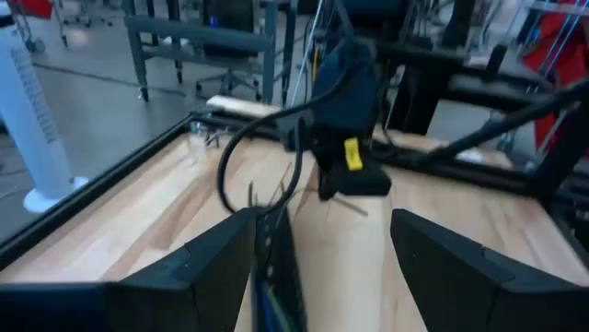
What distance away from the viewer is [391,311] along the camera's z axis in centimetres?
34.7

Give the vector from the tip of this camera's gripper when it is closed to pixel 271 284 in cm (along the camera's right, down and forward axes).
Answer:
(-4.1, 11.9, 24.6)

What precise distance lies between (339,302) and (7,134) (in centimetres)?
275.3

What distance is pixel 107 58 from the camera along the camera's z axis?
357.0 cm

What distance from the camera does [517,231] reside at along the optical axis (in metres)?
0.486

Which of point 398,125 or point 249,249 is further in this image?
point 398,125

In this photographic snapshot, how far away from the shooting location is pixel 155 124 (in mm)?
2463

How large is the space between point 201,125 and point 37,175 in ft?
4.519

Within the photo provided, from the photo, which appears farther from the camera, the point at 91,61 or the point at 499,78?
the point at 91,61

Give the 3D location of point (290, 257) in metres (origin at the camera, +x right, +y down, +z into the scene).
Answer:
(-0.009, 0.116, 0.389)

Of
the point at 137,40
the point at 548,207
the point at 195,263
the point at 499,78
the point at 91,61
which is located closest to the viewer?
the point at 195,263

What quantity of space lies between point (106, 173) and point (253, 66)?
226.2cm

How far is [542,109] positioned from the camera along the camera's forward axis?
512 mm

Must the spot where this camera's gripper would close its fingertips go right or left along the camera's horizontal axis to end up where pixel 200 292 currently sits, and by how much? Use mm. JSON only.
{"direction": "left", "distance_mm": 30}

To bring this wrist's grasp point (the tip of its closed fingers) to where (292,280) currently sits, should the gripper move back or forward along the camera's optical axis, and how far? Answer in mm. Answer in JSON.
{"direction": "forward", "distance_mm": 251}

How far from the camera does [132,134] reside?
228.2cm

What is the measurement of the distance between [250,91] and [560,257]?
3019 millimetres

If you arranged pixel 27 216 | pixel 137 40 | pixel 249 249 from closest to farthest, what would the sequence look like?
1. pixel 249 249
2. pixel 27 216
3. pixel 137 40

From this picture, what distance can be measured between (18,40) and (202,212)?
4.636 ft

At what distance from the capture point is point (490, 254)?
0.069 metres

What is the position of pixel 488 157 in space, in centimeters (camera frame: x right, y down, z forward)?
(43.1, -2.6, 66.6)

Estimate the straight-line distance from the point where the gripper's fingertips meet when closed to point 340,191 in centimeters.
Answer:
20.8

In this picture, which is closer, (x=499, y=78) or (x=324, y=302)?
(x=324, y=302)

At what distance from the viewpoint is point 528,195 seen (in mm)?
572

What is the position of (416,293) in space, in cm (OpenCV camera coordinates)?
(3.6, 3.7, 8.8)

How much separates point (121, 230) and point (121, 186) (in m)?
0.103

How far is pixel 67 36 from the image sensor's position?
3999mm
